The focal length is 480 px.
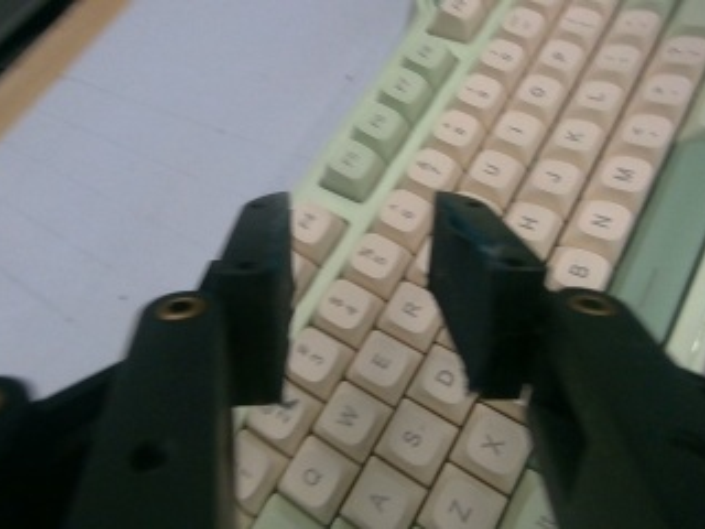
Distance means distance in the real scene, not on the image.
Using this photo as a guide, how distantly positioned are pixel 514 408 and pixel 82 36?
39.0 cm

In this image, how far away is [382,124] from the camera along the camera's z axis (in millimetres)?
176

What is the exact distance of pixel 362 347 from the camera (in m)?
0.15

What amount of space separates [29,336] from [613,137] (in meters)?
0.26

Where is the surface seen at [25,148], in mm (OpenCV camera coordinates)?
(-202, -71, 287)

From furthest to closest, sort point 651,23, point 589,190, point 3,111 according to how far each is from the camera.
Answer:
point 3,111, point 651,23, point 589,190

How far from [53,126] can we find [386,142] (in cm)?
23.3

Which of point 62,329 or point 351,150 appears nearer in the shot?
point 351,150

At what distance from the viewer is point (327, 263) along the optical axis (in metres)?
0.17

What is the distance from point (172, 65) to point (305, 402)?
0.24m

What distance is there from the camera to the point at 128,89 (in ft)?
0.95

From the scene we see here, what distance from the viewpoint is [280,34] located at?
0.28 meters

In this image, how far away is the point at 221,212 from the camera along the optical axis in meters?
0.23

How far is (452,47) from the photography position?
19.9 centimetres

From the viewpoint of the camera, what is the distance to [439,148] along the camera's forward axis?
0.567 feet

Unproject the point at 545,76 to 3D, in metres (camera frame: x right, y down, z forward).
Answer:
(0.072, -0.071, 0.181)

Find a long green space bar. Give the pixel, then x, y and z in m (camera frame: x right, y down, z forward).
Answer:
(679, 221), at (0.098, -0.013, 0.145)

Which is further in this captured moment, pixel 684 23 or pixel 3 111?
pixel 3 111
